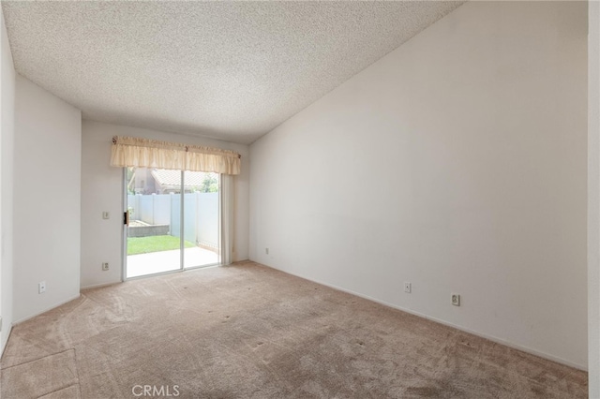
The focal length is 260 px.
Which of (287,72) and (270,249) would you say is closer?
(287,72)

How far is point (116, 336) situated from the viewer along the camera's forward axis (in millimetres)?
2416

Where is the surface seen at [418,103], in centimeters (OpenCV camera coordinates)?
(133, -107, 291)

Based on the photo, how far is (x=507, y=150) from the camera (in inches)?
91.2

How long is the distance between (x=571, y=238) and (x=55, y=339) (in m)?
4.43

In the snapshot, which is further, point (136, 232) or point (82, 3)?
point (136, 232)

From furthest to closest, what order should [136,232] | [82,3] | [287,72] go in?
[136,232] → [287,72] → [82,3]

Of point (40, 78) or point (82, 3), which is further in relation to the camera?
point (40, 78)

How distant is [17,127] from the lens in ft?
8.67

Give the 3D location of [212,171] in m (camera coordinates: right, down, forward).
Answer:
(-1.66, -0.52, 4.93)

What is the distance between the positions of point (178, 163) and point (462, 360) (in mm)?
4595

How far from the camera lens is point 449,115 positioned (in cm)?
268

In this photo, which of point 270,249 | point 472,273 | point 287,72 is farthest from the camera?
point 270,249

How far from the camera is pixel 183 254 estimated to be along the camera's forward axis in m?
4.72

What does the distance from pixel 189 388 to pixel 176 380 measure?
0.48 ft

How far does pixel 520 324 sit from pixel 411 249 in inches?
42.8

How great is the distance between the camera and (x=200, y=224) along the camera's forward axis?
5.04 metres

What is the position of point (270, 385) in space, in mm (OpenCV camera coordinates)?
(-203, 1281, 1795)

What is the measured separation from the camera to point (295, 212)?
449 centimetres

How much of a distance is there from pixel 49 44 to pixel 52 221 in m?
1.91

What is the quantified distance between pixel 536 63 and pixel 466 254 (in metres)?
1.75

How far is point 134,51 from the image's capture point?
2.51 metres

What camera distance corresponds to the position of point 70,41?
7.52 ft
